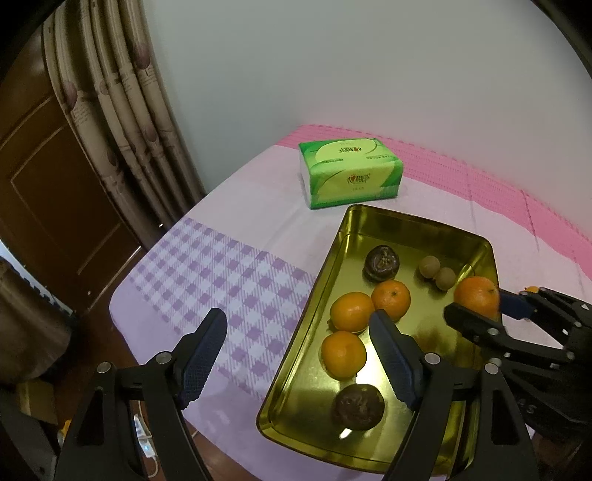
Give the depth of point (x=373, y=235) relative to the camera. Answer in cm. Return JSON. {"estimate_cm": 26.1}
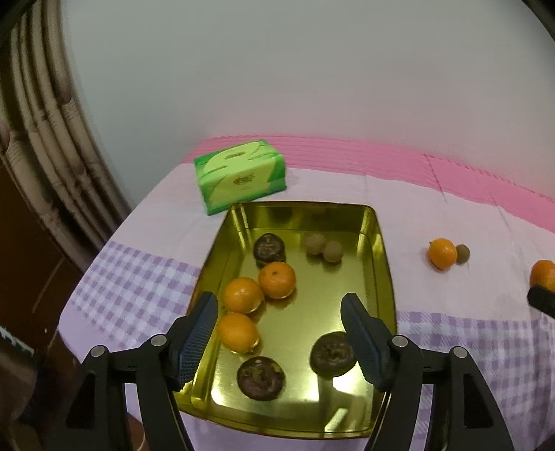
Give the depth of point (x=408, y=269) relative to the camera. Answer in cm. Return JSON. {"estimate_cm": 23.5}
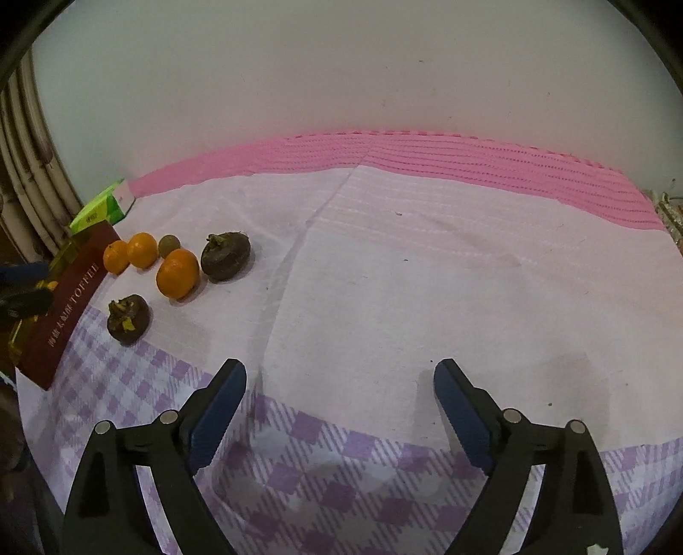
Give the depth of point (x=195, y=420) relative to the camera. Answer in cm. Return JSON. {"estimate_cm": 6.7}
